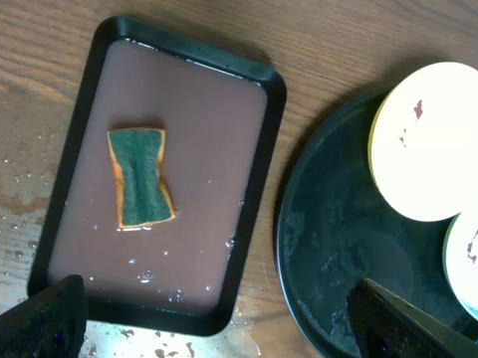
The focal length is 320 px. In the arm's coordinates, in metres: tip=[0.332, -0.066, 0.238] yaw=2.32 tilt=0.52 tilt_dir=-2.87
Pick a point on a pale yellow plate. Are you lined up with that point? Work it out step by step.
Pale yellow plate: pixel (436, 139)
Where the gripper would land: (157, 214)
Gap right in the picture ≈ 0.337 m
Gap up in the picture ≈ 0.086 m
Picture right, in the arm's axes = (cos(yaw), sin(yaw)) = (cos(2.32), sin(2.32)) = (-0.681, 0.732)
Picture up, in the arm's axes = (-sin(yaw), cos(yaw)) = (-0.732, -0.681)
Move = gap right · picture right + gap up · picture up = 0.337 · (-0.681, 0.732) + 0.086 · (-0.732, -0.681) = (-0.292, 0.188) m
New position = tip + move = (0.332, -0.066) + (-0.292, 0.188) = (0.040, 0.122) m
Distance to move = √((-0.292)² + 0.188²) = 0.347 m
Lined up (within 0.02 m)? 0.347 ≥ 0.02, so no
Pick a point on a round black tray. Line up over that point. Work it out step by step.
Round black tray: pixel (326, 260)
Where the gripper would land: (157, 214)
Gap right in the picture ≈ 0.195 m
Gap up in the picture ≈ -0.059 m
Picture right, in the arm's axes = (cos(yaw), sin(yaw)) = (cos(2.32), sin(2.32)) = (-0.681, 0.732)
Picture up, in the arm's axes = (-sin(yaw), cos(yaw)) = (-0.732, -0.681)
Move = gap right · picture right + gap up · picture up = 0.195 · (-0.681, 0.732) + (-0.059) · (-0.732, -0.681) = (-0.090, 0.183) m
New position = tip + move = (0.332, -0.066) + (-0.090, 0.183) = (0.242, 0.117) m
Distance to move = √((-0.090)² + 0.183²) = 0.204 m
Already lined up (within 0.02 m)? 0.204 ≥ 0.02, so no
